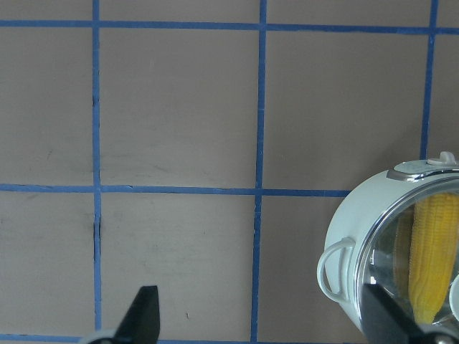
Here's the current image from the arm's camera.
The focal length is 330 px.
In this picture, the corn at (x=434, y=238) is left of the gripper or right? right
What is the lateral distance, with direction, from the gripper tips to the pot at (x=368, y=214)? right: 14.4 cm
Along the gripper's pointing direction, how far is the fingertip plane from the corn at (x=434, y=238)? 23.8 cm
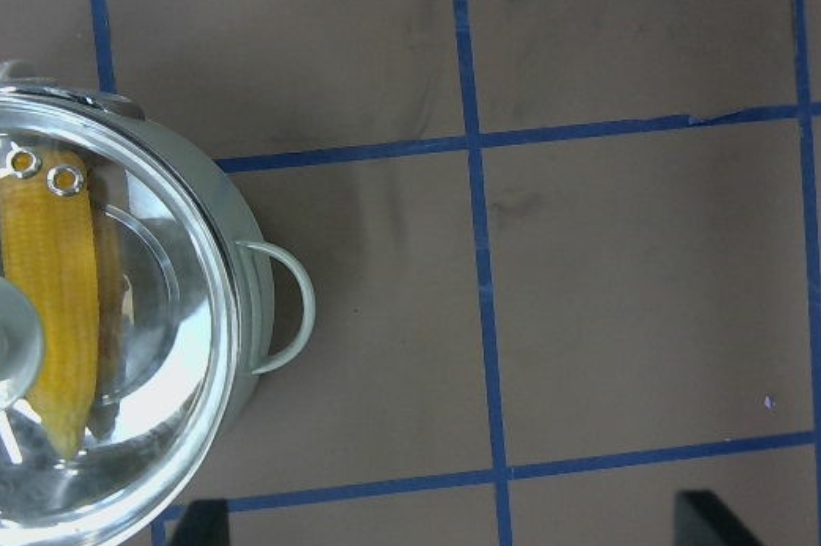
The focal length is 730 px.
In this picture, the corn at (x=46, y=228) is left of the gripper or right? left
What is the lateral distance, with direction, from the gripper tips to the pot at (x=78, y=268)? left: 19.0 cm
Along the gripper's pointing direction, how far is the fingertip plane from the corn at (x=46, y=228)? 24.7 cm
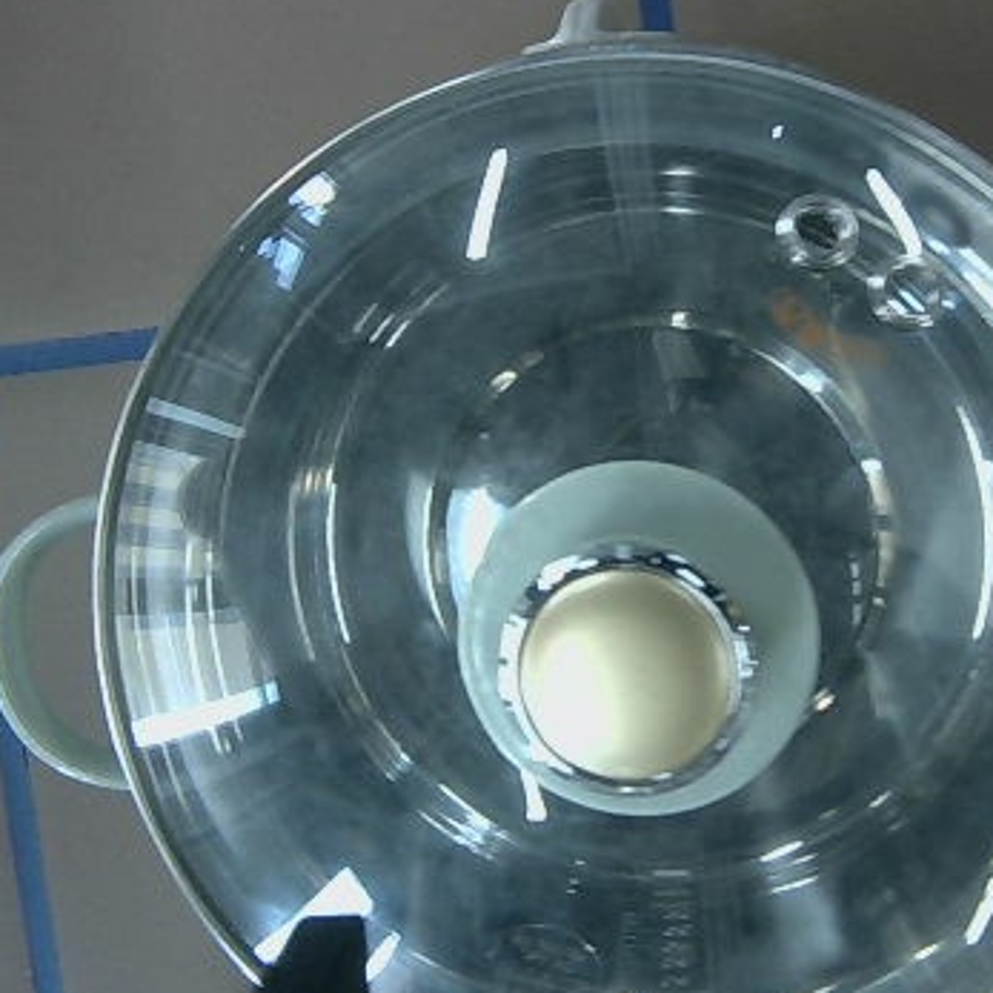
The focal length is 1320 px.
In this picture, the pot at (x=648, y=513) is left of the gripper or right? left
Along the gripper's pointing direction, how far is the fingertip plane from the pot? 9.9 cm
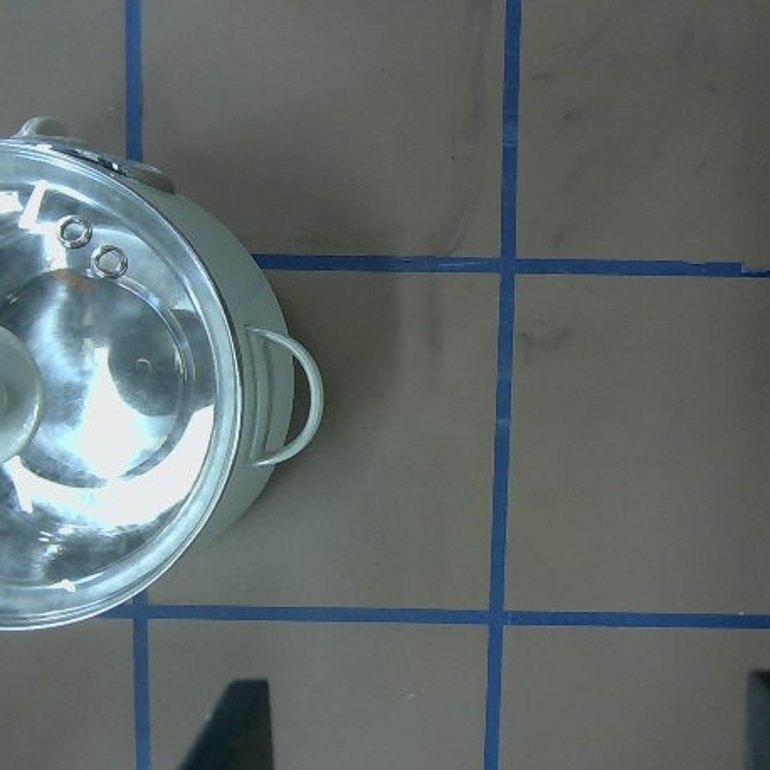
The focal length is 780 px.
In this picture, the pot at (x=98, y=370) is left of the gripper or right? left
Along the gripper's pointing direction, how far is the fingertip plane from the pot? 25.3 cm
